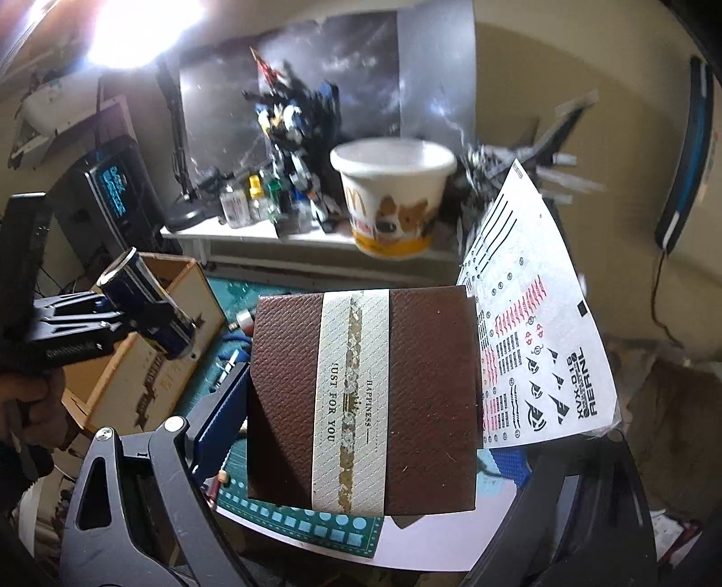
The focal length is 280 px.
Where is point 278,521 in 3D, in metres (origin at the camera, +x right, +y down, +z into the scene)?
(-0.107, 0.305, 0.261)

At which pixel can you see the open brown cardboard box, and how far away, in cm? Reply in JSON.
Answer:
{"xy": [149, 361], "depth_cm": 32.8}

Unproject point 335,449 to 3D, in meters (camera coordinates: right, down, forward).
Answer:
(-0.008, 0.054, 0.083)

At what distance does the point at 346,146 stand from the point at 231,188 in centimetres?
23.8

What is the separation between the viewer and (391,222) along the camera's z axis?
35.9cm

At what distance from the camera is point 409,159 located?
0.408 metres

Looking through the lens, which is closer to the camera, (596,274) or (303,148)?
(303,148)

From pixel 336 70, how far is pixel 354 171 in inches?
10.43

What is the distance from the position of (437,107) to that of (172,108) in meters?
0.550

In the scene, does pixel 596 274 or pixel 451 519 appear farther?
pixel 596 274

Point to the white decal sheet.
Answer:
[541, 325]

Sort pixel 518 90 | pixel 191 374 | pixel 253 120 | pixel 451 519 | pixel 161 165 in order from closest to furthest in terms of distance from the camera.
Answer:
pixel 451 519
pixel 518 90
pixel 191 374
pixel 253 120
pixel 161 165

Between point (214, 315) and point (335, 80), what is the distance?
49.8 centimetres

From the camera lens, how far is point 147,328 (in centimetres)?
16.2

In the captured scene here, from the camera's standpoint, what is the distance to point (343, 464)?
0.081m

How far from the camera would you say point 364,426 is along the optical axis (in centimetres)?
8.6

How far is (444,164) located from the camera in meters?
0.309

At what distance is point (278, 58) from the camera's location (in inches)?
14.96

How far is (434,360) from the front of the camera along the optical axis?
0.303 feet
